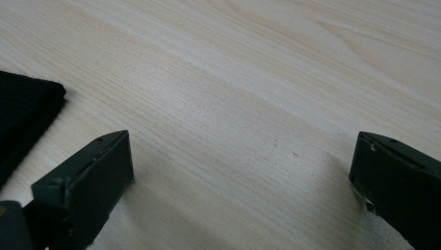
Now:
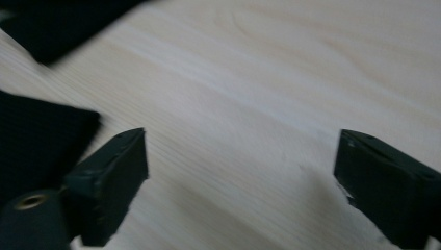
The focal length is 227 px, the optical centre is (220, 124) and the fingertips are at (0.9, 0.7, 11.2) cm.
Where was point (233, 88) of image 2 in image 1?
[221, 66]
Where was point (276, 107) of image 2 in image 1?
[267, 89]
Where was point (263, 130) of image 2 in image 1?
[253, 113]
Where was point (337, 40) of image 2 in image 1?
[332, 22]
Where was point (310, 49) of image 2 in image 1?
[304, 30]
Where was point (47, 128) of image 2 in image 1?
out of view
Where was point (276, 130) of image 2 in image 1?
[267, 113]
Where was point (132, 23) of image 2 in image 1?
out of view
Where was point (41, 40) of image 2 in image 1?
out of view
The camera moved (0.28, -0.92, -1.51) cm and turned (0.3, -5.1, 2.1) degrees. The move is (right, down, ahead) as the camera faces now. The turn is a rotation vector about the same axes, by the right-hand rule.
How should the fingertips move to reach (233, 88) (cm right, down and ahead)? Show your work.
Same point in image 1: (221, 66)
Lens distortion: small
Without the rotation = (221, 66) rotated by (-0.3, 5.1, -2.1) degrees = (239, 67)
Parallax in y = 67 − 88 = -21 px
Pixels from centre = 67 − 124 = -57 px
Depth = (focal length × move down − pixels from centre × move ahead) / parallax = (227 × (-0.92) − (-57) × (-1.51)) / (-21) = (-208.84 − 86.07) / (-21) = -294.91 / (-21) = 14.0 cm
Right of the camera = (x − centre x) × depth / focal length = (233 − 220) × 14.0 / 227 = 0.8 cm
Down from the camera = (y − centre y) × depth / focal length = (88 − 124) × 14.0 / 227 = -2.2 cm
Offset = (right, down, depth) − fingertips = (0.8, -2.2, 14.0) − (0.9, 0.7, 11.2) = (-0.1, -2.9, 2.8) cm
Would the fingertips close on that exact spot? no
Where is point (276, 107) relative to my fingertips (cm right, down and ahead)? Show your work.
Same point in image 1: (267, 89)
Lens distortion: small
Without the rotation = (267, 89) rotated by (-0.3, 5.1, -2.1) degrees = (287, 87)
Parallax in y = 87 − 107 = -20 px
Pixels from centre = 87 − 124 = -37 px
Depth = (focal length × move down − pixels from centre × move ahead) / parallax = (227 × (-0.92) − (-37) × (-1.51)) / (-20) = (-208.84 − 55.87) / (-20) = -264.71 / (-20) = 13.2 cm
Right of the camera = (x − centre x) × depth / focal length = (276 − 220) × 13.2 / 227 = 3.3 cm
Down from the camera = (y − centre y) × depth / focal length = (107 − 124) × 13.2 / 227 = -1.0 cm
Offset = (right, down, depth) − fingertips = (3.3, -1.0, 13.2) − (0.9, 0.7, 11.2) = (2.4, -1.7, 2.0) cm
Would the fingertips close on that exact spot? no
